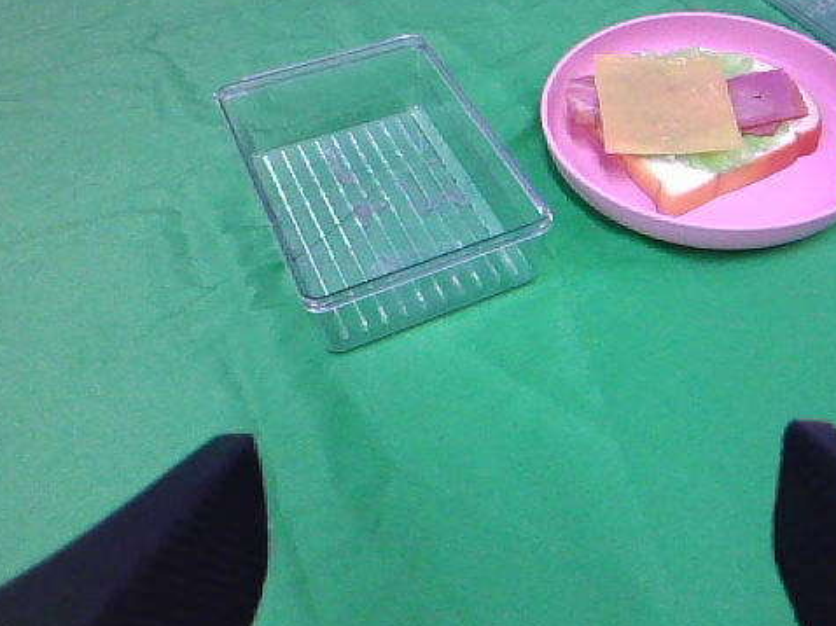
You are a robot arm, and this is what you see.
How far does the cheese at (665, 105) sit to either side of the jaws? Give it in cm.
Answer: 9.7 cm right
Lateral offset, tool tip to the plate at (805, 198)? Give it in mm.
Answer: 177 mm right
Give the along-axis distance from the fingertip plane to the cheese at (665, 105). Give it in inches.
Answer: 16.7 in
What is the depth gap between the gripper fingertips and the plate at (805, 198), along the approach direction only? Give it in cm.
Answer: 39.0 cm
